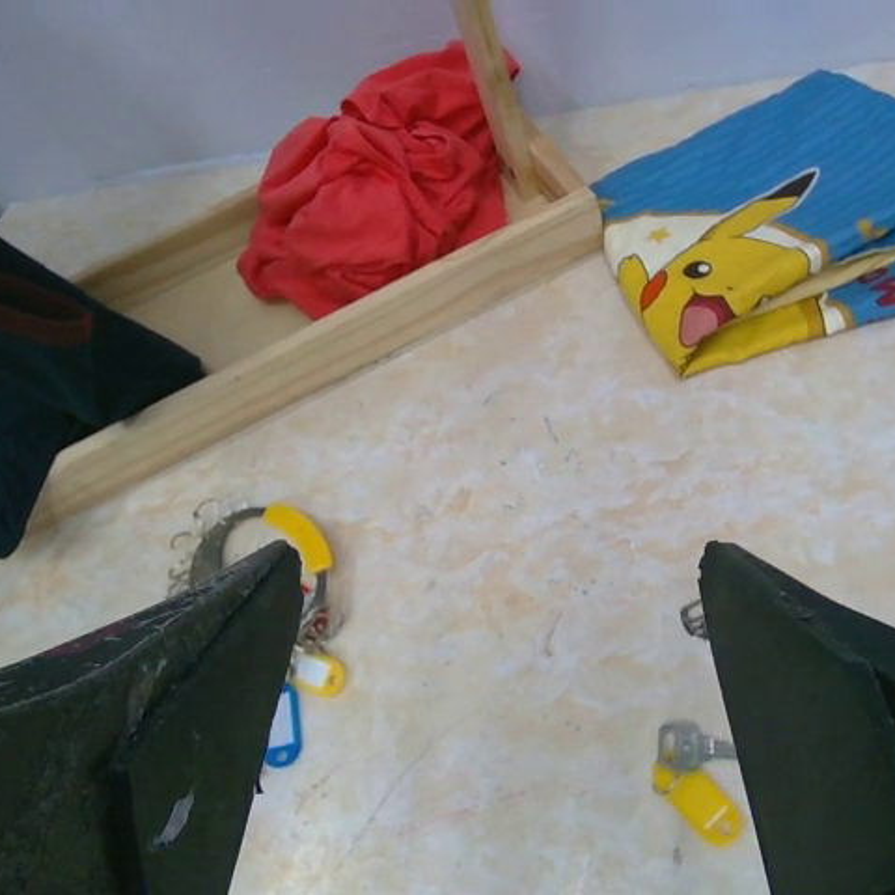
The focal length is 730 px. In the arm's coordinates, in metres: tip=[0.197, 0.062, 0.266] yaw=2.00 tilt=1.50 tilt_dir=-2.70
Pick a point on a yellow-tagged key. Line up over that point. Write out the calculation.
Yellow-tagged key: at (707, 810)
Where the gripper would land: (649, 799)
Gap right in the picture ≈ 0.027 m
Gap up in the picture ≈ -0.007 m
Picture right, in the arm's axes = (cos(yaw), sin(yaw)) = (cos(2.00), sin(2.00)) = (-0.416, 0.909)
Picture up, in the arm's axes = (-sin(yaw), cos(yaw)) = (-0.909, -0.416)
Move = gap right * picture right + gap up * picture up = 0.027 * (-0.416, 0.909) + (-0.007) * (-0.909, -0.416) = (-0.005, 0.027) m
Target = tip + move = (0.197, 0.062) + (-0.005, 0.027) = (0.192, 0.089) m
Length of the move = sqrt((-0.005)^2 + 0.027^2) = 0.027 m
Lined up already (within 0.02 m)? 0.027 >= 0.02, so no
